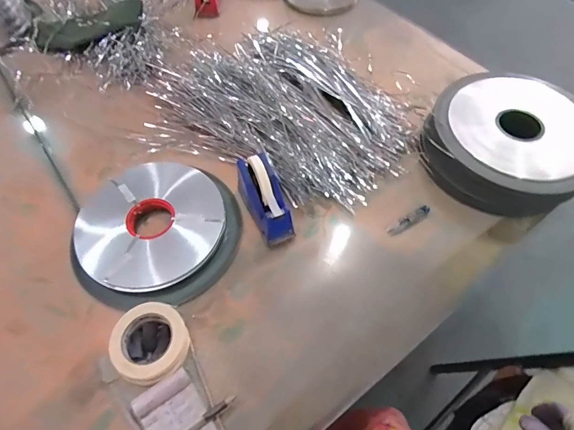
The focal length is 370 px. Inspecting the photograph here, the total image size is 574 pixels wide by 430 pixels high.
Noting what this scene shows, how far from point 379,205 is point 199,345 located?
430 mm

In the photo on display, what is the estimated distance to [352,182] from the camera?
76.4 centimetres

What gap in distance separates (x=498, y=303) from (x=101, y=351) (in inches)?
50.72

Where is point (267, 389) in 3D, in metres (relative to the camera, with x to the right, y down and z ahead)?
(-0.032, 0.282, 0.589)

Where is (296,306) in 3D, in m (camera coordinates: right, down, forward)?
(0.017, 0.167, 0.670)

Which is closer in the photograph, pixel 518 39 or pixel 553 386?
pixel 553 386

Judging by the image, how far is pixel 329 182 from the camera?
755 mm

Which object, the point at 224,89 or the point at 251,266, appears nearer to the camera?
the point at 251,266

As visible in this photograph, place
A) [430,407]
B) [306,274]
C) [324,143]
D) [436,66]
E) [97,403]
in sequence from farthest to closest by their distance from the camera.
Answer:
1. [430,407]
2. [436,66]
3. [324,143]
4. [306,274]
5. [97,403]

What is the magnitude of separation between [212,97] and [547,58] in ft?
7.132

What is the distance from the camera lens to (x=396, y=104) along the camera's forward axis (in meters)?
0.841

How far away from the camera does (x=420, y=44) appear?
107.0cm

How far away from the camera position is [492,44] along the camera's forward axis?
7.485ft

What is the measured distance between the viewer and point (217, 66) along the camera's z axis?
0.901 m

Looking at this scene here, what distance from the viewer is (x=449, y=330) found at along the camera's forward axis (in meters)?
1.282

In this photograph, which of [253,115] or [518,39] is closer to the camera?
[253,115]

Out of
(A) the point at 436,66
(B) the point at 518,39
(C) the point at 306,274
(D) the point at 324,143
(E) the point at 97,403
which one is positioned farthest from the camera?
(B) the point at 518,39

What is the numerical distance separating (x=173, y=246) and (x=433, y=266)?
0.486 meters

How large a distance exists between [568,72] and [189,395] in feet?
8.296

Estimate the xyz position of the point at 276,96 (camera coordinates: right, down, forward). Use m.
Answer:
(-0.025, -0.266, 0.836)

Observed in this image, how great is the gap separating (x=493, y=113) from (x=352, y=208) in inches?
13.27

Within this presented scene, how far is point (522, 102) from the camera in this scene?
74.5cm

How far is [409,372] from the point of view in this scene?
49.79 inches
